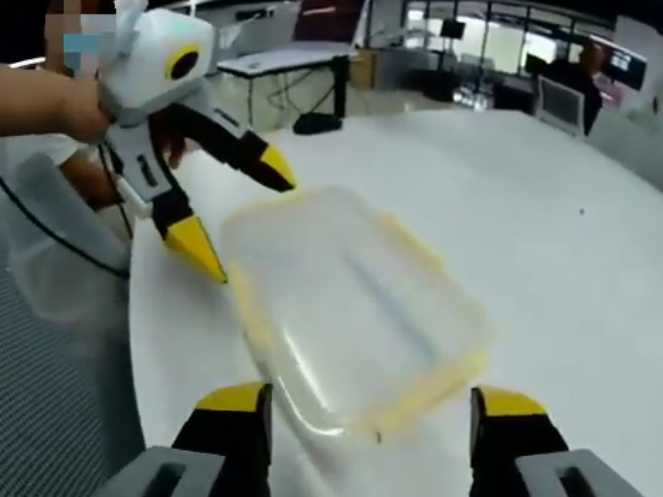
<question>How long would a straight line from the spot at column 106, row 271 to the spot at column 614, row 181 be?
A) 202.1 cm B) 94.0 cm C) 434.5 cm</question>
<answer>B) 94.0 cm</answer>
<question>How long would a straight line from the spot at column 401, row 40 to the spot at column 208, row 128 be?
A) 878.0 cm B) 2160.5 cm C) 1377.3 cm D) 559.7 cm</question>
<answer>D) 559.7 cm</answer>
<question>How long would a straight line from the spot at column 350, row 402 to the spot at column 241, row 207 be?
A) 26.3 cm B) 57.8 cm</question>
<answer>A) 26.3 cm</answer>
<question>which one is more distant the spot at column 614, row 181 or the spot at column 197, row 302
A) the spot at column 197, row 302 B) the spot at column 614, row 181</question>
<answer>B) the spot at column 614, row 181</answer>
